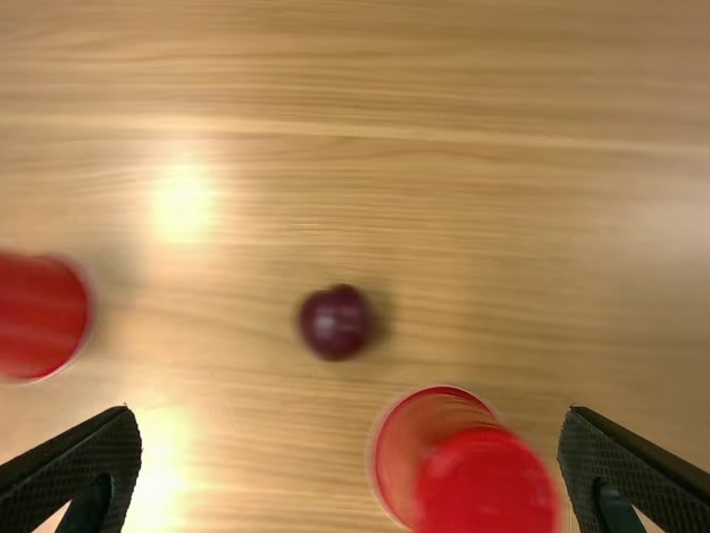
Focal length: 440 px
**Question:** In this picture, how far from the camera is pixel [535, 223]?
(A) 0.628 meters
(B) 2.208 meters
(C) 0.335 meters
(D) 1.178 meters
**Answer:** (C) 0.335 meters

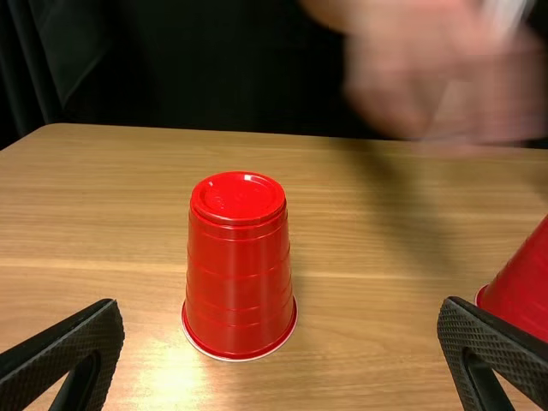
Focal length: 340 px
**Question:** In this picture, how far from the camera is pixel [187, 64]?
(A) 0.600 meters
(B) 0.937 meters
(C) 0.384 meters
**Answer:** (A) 0.600 meters

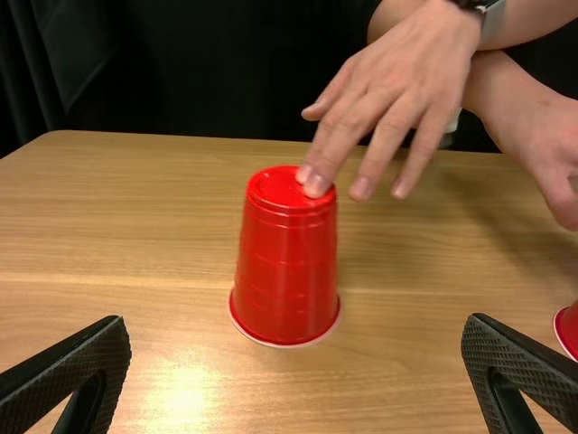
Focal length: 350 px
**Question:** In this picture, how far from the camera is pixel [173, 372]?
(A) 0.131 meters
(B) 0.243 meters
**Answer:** (B) 0.243 meters

